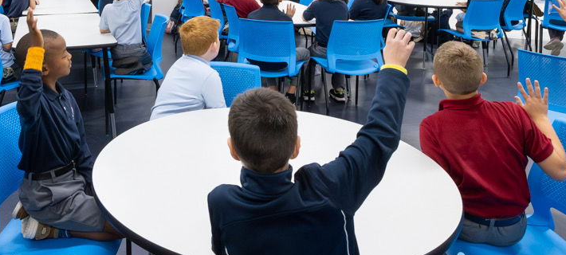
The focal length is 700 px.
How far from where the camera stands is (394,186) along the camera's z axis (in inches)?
81.4

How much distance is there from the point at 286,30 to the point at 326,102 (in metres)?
0.68

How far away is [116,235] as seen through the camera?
2.23 m

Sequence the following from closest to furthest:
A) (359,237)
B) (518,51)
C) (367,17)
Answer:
1. (359,237)
2. (518,51)
3. (367,17)

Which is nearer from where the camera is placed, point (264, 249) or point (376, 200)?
point (264, 249)

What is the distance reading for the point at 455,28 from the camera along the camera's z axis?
8.56 meters

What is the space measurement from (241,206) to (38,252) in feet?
3.11

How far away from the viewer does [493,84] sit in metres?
7.12

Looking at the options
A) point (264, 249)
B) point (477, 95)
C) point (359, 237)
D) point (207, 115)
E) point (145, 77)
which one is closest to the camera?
point (264, 249)

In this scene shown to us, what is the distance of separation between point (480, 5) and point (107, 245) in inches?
232

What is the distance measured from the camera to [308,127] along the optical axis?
2.68 meters

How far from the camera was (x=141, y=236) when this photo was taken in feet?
5.35

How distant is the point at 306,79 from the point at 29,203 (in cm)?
433

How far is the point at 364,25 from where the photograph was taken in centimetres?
533

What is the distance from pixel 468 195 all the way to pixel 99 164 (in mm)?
1141

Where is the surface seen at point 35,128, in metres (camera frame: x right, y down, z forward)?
(-0.80, 0.01, 2.18)

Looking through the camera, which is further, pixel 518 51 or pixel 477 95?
pixel 518 51

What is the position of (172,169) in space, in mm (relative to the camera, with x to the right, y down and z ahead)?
(-339, 129, 2117)

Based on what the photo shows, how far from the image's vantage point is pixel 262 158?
4.80ft

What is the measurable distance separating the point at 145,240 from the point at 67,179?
768 mm

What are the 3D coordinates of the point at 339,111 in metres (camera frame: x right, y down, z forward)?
(0.44, -0.13, 5.82)

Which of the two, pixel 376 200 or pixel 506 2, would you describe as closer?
pixel 376 200

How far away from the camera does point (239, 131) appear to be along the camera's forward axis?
1489mm
